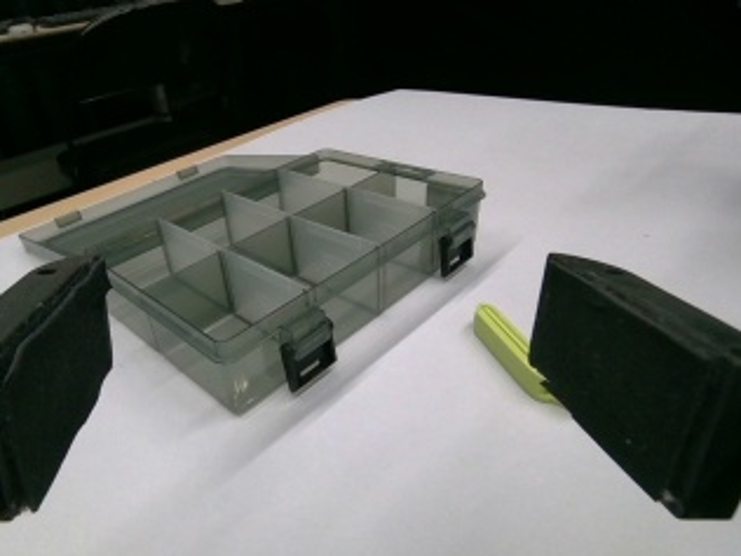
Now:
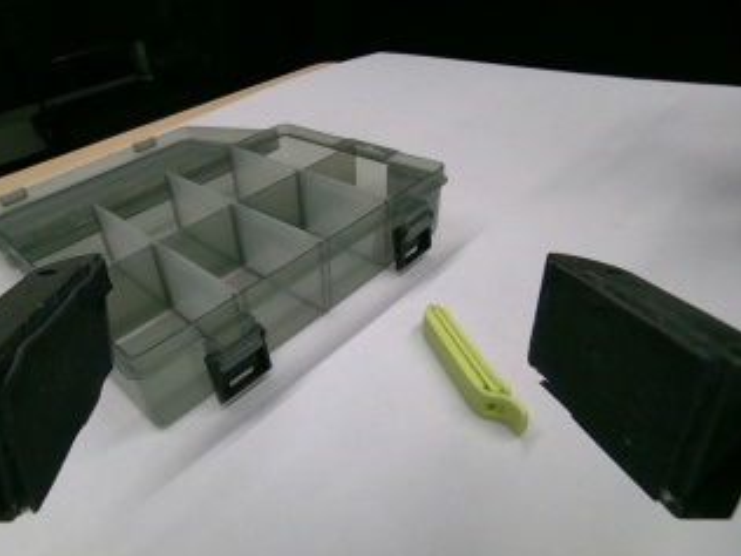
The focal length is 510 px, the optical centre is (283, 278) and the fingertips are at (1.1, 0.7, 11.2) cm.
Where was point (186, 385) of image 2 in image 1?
[259, 376]
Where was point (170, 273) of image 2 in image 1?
[234, 277]
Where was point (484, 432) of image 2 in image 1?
[542, 414]
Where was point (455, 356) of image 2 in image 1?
[511, 348]
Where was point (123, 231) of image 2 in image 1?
[188, 241]
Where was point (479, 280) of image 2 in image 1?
[522, 284]
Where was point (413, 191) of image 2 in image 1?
[455, 204]
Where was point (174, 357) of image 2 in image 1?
[252, 346]
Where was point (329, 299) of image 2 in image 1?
[383, 301]
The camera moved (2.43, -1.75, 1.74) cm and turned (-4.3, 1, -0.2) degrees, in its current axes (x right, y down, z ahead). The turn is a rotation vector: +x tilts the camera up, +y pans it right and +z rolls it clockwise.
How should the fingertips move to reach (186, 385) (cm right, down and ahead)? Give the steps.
Match in image 1: (259, 376)
Lens distortion: small
Corrected for the turn = (259, 376) rotated by (4.3, -1, 0.2) degrees = (250, 337)
Shift in x = 250 − 186 = 64 px
Pixels from centre = 250 − 283 = -33 px
Depth = (focal length × move right − pixels from centre × move ahead) ÷ shift = (510 × 2.43 − (-33) × 1.74) ÷ 64 = (1239.3 − (-57.42)) ÷ 64 = 1296.72 ÷ 64 = 20.3 cm
Right of the camera = (x − centre x) × depth ÷ focal length = (186 − 283) × 20.3 ÷ 510 = -3.9 cm
Down from the camera = (y − centre y) × depth ÷ focal length = (385 − 278) × 20.3 ÷ 510 = 4.3 cm
From the fingertips = (right, down, depth) − fingertips = (-3.9, 4.3, 20.3) − (1.1, 0.7, 11.2) = (-5.0, 3.6, 9.1) cm
If I closed now, would that point be between the fingertips? no
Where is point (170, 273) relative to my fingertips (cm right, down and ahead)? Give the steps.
Match in image 1: (234, 277)
Lens distortion: small
Corrected for the turn = (234, 277) rotated by (4.3, -1, 0.2) degrees = (225, 238)
Shift in x = 225 − 170 = 55 px
Pixels from centre = 225 − 283 = -58 px
Depth = (focal length × move right − pixels from centre × move ahead) ÷ shift = (510 × 2.43 − (-58) × 1.74) ÷ 55 = (1239.3 − (-100.92)) ÷ 55 = 1340.22 ÷ 55 = 24.4 cm
Right of the camera = (x − centre x) × depth ÷ focal length = (170 − 283) × 24.4 ÷ 510 = -5.4 cm
Down from the camera = (y − centre y) × depth ÷ focal length = (273 − 278) × 24.4 ÷ 510 = -0.2 cm
From the fingertips = (right, down, depth) − fingertips = (-5.4, -0.2, 24.4) − (1.1, 0.7, 11.2) = (-6.5, -0.9, 13.2) cm
If I closed now, would that point be between the fingertips? no
